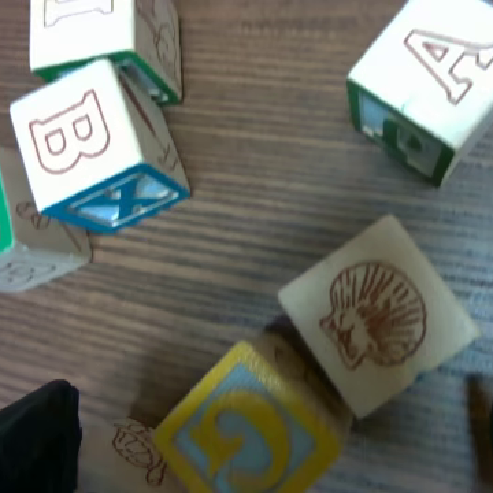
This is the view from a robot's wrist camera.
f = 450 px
If the centre marker had to be moved to sit on the pale printed cube at (82, 29), should the marker go left or right? Format: JSON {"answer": "left"}
Suppose the small pale wooden cube at (377, 314) and the pale printed cube at (82, 29) trade spots. Would the small pale wooden cube at (377, 314) then be the one farther left in the image? Format: JSON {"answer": "yes"}
Which edge of the photo, right or left, is the small pale wooden cube at (377, 314) farther from? Format: JSON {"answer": "left"}
